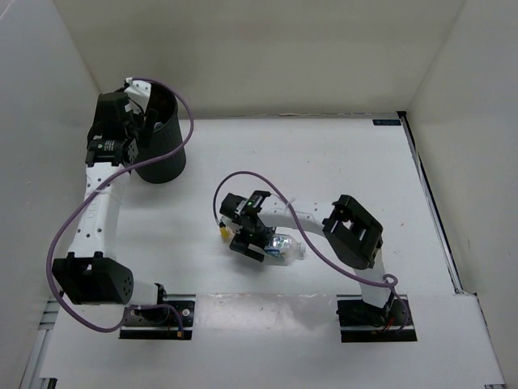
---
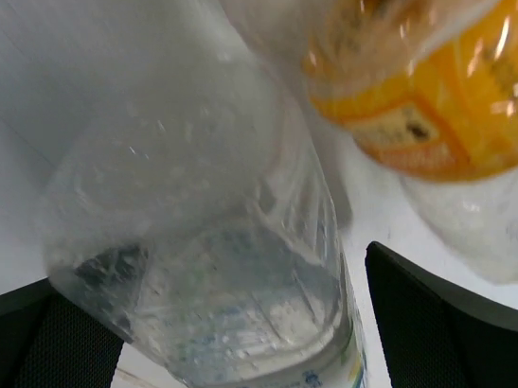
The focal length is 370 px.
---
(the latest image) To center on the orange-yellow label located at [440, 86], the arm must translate right.
